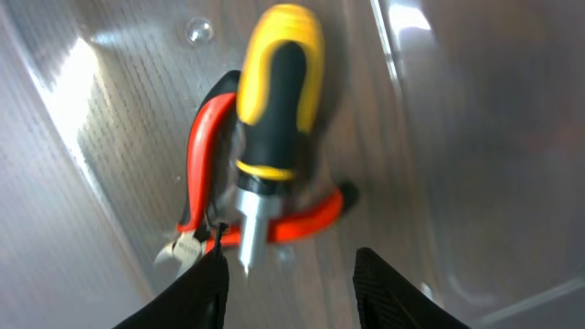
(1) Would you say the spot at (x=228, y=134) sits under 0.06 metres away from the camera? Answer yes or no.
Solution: no
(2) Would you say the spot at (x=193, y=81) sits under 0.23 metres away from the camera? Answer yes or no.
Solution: yes
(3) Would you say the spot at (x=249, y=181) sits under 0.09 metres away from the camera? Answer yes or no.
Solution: no
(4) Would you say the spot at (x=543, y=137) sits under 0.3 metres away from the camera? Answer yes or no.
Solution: yes
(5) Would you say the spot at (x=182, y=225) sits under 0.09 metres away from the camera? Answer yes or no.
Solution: no
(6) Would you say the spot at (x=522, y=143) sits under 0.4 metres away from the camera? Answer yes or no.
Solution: yes
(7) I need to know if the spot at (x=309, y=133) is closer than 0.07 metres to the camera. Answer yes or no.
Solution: no
